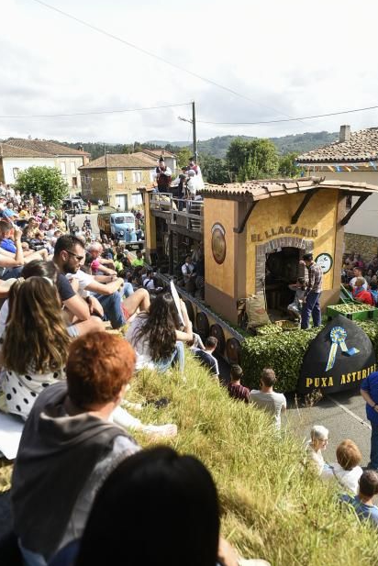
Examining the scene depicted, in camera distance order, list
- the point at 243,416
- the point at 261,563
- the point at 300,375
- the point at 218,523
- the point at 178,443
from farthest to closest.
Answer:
the point at 300,375 > the point at 243,416 > the point at 178,443 > the point at 261,563 > the point at 218,523

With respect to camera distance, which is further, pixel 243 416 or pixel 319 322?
pixel 319 322

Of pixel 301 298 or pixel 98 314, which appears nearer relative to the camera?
pixel 98 314

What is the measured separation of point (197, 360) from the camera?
6729 mm

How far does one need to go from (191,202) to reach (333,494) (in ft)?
37.0

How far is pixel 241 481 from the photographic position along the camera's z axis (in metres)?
3.37

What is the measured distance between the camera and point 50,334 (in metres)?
2.76

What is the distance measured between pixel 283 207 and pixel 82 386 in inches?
372

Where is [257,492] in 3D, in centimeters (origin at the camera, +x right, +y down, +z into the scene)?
(50, 153, 320)

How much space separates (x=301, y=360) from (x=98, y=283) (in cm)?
544

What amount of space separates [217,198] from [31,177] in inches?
1278

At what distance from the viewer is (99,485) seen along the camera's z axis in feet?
5.67

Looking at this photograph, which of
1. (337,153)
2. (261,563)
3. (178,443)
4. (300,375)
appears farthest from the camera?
(337,153)

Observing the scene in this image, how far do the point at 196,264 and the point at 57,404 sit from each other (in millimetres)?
11560

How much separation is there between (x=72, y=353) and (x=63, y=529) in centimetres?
71

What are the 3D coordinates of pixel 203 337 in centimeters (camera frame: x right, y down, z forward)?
(40, 153, 1249)

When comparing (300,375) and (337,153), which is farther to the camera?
(337,153)

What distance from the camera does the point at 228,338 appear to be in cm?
1056

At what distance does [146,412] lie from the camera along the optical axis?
421 cm

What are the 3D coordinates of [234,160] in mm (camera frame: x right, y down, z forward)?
(6653, -17914, 65778)

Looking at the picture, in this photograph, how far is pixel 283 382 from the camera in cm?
916

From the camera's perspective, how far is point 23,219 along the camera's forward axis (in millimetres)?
14963

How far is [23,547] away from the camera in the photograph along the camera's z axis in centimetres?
178
